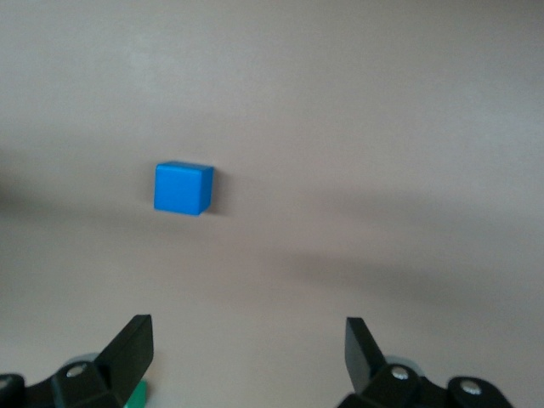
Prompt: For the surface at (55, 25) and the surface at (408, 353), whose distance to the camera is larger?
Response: The surface at (408, 353).

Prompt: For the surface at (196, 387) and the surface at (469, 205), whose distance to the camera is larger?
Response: The surface at (196, 387).

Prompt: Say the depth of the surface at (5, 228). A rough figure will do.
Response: 425 millimeters.

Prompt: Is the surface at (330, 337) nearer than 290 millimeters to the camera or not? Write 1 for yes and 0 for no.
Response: 0

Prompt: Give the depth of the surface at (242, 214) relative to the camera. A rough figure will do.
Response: 398 millimeters.

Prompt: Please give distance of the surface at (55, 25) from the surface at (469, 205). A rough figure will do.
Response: 508 millimeters.

